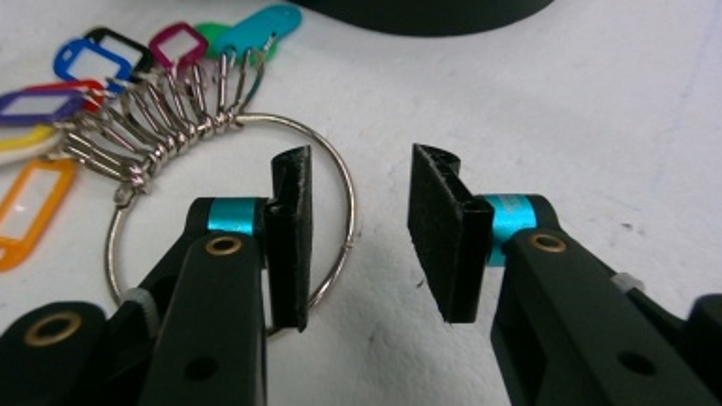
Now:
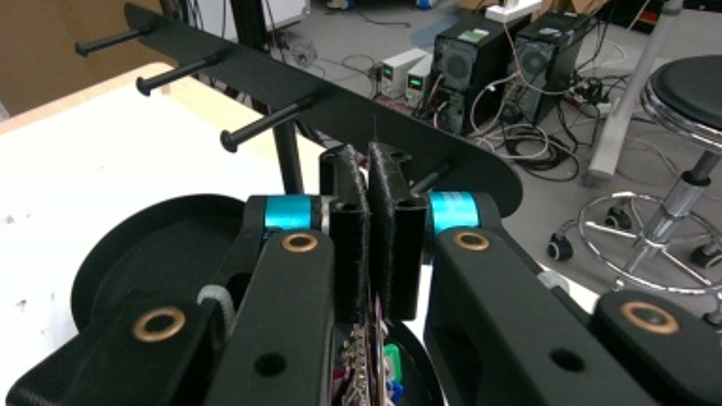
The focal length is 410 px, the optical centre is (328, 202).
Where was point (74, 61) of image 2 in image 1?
out of view
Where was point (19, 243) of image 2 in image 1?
out of view
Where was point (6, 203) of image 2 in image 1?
out of view
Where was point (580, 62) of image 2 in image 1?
out of view
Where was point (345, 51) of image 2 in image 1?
out of view
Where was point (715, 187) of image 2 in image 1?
out of view
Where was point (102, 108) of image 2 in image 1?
out of view
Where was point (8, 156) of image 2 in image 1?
out of view
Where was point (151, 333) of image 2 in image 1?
on the gripper
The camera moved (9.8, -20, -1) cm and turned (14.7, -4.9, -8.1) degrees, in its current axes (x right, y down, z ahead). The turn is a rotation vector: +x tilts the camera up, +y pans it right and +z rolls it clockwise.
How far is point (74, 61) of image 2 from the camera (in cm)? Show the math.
In image 1: out of view, so can't triangulate
Depth by eye ≈ 168.4 cm
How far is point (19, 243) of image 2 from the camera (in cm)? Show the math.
In image 1: out of view, so can't triangulate
Depth by eye ≈ 37.5 cm
